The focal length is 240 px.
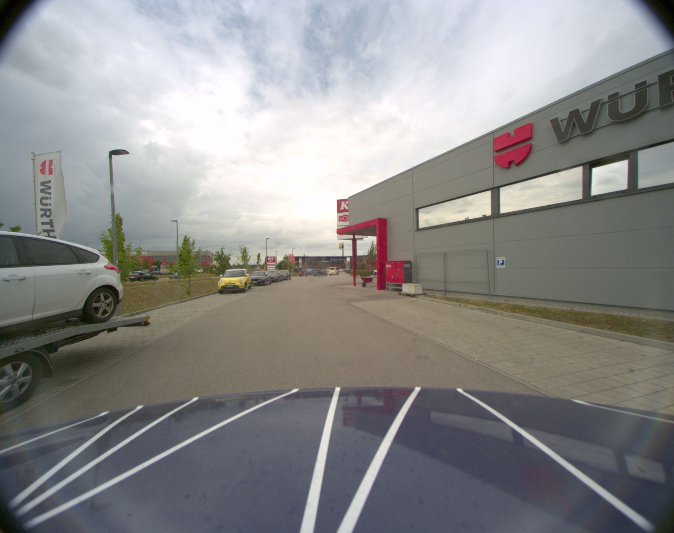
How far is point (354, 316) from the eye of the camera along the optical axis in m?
7.74

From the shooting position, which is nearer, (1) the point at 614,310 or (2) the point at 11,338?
(2) the point at 11,338

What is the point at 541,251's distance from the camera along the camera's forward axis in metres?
8.01

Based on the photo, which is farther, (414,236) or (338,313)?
(414,236)

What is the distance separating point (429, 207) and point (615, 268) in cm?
682

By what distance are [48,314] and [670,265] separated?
41.1 ft

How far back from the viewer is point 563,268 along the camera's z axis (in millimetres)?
7508

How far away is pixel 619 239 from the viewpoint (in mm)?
6527

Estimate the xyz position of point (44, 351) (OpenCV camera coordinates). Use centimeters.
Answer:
(-387, 108, 311)

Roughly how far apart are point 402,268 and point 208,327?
927 centimetres

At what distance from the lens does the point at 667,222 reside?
584cm

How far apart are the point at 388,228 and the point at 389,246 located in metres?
1.11

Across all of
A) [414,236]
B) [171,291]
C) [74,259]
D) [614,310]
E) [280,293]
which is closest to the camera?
[74,259]

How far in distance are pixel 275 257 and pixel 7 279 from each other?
5097 centimetres

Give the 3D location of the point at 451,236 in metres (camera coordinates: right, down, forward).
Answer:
(5.14, -1.50, 10.79)

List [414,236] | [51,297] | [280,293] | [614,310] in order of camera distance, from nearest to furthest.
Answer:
[51,297]
[614,310]
[414,236]
[280,293]

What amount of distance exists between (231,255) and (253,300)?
59.3 feet

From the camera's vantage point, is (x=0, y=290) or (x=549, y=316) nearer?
(x=0, y=290)

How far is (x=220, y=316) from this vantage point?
28.1 feet

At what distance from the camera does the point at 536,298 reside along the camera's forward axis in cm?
814

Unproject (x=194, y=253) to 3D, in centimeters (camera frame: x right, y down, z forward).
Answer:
(-1330, -141, 2187)

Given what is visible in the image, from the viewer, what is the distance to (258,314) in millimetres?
8666

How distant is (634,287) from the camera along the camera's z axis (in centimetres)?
631
